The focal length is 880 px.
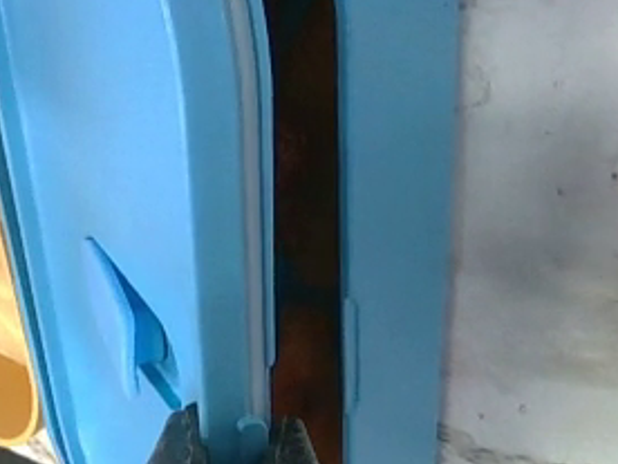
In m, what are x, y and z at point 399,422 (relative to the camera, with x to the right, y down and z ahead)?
(0.018, 0.039, 0.177)

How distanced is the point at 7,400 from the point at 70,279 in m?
0.096

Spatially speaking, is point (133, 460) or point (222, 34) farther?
point (133, 460)

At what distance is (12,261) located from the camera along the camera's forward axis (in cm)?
20.6

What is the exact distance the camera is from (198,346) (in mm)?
117

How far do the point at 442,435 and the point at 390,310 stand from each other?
0.064 m

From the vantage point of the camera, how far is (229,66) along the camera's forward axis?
105 millimetres

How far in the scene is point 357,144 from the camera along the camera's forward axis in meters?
0.138

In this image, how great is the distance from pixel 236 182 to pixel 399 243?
5.4 centimetres

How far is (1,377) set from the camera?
284 millimetres

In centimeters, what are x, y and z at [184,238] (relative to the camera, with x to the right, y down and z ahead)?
(-1.6, 0.1, 11.3)

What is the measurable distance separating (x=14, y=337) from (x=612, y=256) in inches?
6.46

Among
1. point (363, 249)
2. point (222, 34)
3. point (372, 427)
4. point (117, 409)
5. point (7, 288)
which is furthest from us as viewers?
point (7, 288)

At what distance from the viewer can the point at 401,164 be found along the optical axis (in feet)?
0.490

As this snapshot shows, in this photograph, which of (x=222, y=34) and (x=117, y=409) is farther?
(x=117, y=409)

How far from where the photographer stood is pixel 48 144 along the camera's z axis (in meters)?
0.180

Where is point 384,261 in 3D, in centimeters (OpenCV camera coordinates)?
(1.3, 0.5, 15.4)

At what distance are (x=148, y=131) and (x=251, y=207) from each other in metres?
0.027

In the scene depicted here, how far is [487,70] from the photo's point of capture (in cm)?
17.1

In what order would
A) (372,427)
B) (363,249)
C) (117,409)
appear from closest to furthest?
(363,249)
(372,427)
(117,409)

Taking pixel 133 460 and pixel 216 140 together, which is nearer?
pixel 216 140

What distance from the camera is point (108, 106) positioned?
144mm

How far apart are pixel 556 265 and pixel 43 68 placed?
107 millimetres
